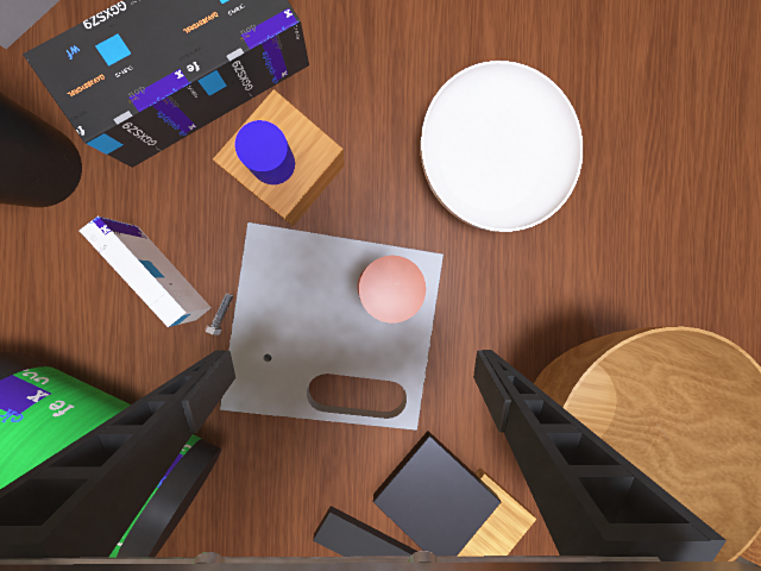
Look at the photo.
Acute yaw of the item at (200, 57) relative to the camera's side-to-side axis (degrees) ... 33
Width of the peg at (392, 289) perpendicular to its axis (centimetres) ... 3.9
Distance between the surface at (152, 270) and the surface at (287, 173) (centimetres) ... 10.6
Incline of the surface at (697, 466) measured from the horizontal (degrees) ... 66
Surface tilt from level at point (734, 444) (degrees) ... 73
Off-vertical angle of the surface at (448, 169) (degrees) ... 89
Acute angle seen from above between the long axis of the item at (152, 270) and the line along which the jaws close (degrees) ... 50
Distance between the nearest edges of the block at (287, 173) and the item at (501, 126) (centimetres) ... 5.6
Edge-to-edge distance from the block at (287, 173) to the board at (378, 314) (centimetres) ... 0.4
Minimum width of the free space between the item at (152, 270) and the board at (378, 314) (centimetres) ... 2.1
